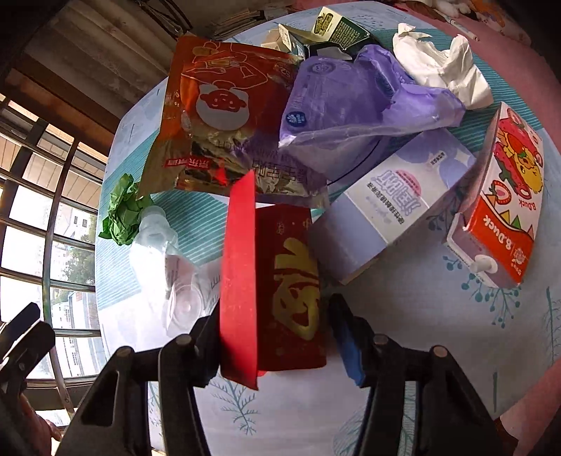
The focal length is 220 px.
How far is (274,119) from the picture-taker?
0.368ft

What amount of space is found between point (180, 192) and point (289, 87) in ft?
0.456

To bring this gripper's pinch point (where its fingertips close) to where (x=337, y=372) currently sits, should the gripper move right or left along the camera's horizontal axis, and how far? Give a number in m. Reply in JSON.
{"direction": "right", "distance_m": 0.034}

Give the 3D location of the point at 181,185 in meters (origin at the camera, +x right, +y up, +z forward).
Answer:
(-0.048, 0.027, 0.093)

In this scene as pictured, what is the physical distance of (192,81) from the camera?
93mm

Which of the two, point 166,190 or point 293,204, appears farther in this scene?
point 293,204

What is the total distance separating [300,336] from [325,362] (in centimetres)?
2.3

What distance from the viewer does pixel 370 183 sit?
3.79 inches

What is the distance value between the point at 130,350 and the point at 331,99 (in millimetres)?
160

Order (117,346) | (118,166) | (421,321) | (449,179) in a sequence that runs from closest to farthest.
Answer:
1. (449,179)
2. (421,321)
3. (117,346)
4. (118,166)

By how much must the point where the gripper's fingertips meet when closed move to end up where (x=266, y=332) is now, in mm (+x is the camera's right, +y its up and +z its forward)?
(-8, -8, -32)

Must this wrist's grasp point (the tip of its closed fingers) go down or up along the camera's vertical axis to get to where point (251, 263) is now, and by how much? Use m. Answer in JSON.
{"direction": "up", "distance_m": 0.028}

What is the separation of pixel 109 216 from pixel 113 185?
17.4 centimetres

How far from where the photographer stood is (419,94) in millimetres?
73

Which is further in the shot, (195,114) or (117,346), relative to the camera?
(117,346)

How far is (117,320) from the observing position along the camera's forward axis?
0.638ft

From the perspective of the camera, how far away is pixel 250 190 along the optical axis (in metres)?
0.092

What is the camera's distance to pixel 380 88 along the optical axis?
10.7 centimetres

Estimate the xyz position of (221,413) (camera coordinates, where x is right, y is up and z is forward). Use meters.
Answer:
(-0.050, -0.142, 0.130)

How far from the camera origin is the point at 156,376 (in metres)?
0.061

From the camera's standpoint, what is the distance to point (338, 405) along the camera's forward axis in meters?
0.107

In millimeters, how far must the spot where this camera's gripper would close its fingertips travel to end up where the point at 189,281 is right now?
65

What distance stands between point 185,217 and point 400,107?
18.6 centimetres

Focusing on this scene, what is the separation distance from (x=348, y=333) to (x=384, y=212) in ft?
0.188

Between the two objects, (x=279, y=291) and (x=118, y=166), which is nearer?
(x=279, y=291)

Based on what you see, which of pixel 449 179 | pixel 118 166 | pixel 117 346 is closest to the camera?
pixel 449 179

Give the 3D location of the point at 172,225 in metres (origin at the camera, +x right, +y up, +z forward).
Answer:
(-0.103, 0.015, 0.184)
